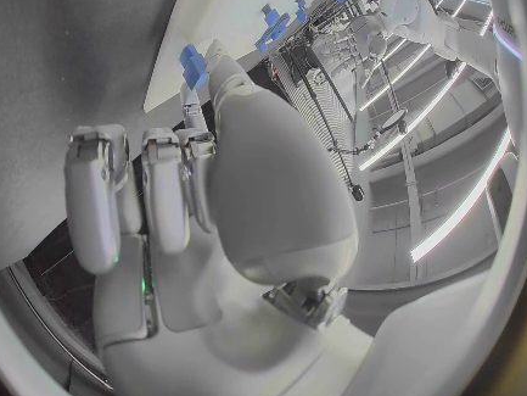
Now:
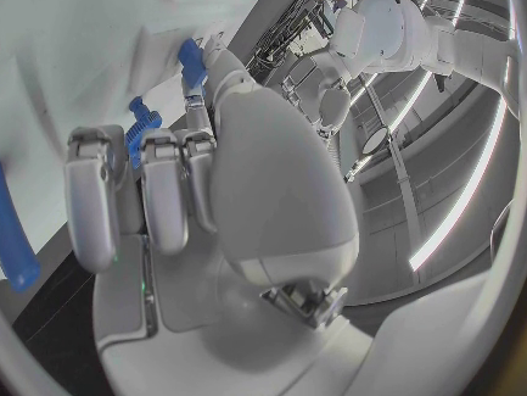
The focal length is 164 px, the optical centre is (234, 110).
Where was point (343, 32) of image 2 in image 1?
[385, 1]
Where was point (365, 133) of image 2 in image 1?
[380, 135]
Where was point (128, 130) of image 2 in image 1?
[281, 15]
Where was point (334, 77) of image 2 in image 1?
[376, 30]
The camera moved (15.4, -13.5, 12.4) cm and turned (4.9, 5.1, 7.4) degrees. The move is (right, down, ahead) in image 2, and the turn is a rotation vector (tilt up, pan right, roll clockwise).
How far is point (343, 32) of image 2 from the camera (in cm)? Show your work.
Match in image 1: (385, 1)
Lens distortion: too large to triangulate
Depth ≈ 15.8 cm
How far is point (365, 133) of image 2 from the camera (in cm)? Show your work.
Match in image 1: (380, 135)
Lens distortion: too large to triangulate
Depth ≈ 338.2 cm
